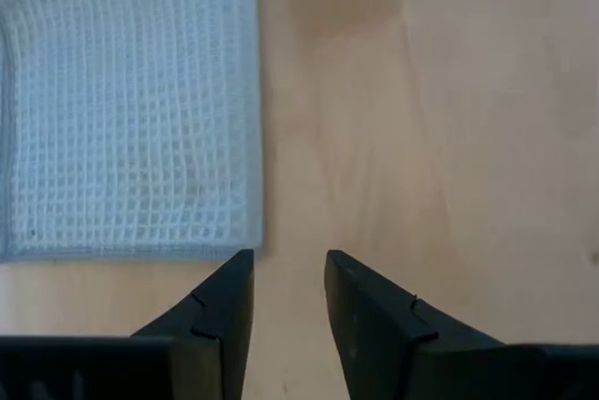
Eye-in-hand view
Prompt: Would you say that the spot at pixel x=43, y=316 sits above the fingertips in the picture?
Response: no

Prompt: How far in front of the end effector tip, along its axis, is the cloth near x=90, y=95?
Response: about 4.7 in

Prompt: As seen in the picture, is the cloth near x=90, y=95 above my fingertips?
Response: yes

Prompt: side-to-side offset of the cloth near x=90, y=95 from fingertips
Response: left by 4.2 in

